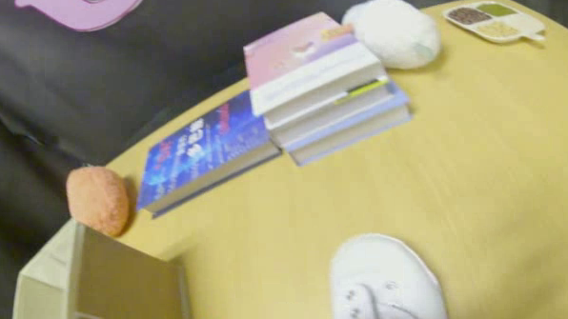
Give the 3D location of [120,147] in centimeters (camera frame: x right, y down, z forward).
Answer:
(-49.1, -6.3, 86.1)

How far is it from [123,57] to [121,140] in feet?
0.984

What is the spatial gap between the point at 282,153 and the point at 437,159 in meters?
0.209

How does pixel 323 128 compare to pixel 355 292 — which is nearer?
pixel 355 292

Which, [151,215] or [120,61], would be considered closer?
[151,215]

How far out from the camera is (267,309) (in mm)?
294

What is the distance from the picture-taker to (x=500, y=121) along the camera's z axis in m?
0.311

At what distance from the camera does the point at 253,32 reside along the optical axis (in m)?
0.668

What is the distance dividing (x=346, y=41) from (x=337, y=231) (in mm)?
290

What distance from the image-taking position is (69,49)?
0.623 m

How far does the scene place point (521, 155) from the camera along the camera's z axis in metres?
0.271

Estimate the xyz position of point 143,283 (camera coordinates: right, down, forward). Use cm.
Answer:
(-16.2, 15.5, 30.3)

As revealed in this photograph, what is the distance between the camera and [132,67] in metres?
0.710

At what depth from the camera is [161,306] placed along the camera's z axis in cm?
30.4

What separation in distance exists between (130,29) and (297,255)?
68.2 cm

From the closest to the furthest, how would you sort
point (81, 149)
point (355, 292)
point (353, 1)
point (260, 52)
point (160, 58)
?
1. point (355, 292)
2. point (260, 52)
3. point (353, 1)
4. point (160, 58)
5. point (81, 149)

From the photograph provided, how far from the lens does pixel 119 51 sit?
66.3 centimetres

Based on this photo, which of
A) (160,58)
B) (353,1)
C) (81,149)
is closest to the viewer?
(353,1)

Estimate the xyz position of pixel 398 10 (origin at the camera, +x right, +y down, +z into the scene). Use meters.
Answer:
(0.156, -0.247, 0.371)

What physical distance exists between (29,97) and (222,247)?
79.9 cm

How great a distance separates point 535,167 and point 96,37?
2.891 ft

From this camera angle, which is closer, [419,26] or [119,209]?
[419,26]

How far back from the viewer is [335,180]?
1.210ft
